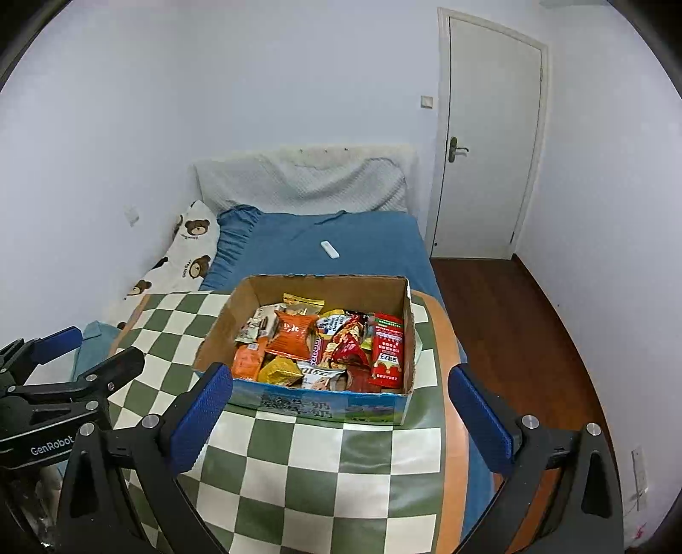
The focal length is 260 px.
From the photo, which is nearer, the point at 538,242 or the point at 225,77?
the point at 225,77

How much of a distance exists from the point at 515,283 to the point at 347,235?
144.0cm

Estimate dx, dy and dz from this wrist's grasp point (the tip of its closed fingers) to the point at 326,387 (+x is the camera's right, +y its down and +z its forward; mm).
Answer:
(-20, 115, 257)

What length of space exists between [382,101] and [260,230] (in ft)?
3.657

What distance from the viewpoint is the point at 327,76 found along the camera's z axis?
3.963 feet

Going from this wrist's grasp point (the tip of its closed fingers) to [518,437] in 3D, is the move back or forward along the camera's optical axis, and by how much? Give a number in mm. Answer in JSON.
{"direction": "back", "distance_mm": 71}

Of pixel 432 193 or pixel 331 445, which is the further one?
pixel 432 193

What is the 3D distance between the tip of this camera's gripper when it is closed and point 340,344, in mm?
308

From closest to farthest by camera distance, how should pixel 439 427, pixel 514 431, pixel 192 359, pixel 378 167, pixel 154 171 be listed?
pixel 514 431 < pixel 439 427 < pixel 192 359 < pixel 154 171 < pixel 378 167

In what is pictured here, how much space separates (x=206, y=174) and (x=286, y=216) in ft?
2.230

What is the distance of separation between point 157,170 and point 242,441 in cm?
151.1

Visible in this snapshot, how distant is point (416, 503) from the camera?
10.75 inches

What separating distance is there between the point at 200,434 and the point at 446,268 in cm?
207.8

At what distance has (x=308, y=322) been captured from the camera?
0.470 meters

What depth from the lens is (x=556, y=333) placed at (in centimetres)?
137.4

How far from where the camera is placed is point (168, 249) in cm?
127.6

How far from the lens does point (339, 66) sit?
1.163 metres

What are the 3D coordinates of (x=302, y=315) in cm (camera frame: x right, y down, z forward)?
(-6.8, 5.0, 48.4)

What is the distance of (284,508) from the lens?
287 mm

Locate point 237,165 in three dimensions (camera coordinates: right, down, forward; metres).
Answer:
(-0.679, -0.821, 1.538)

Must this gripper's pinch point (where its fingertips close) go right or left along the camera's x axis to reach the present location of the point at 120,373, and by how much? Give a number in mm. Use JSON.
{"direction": "left", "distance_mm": 121}

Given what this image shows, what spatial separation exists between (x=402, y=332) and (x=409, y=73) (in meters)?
1.581

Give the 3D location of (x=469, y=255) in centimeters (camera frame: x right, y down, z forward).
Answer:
(110.8, -27.6, 204.4)

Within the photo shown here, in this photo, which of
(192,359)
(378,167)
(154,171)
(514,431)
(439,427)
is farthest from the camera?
(378,167)

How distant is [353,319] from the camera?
0.501 m

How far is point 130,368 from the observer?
0.365ft
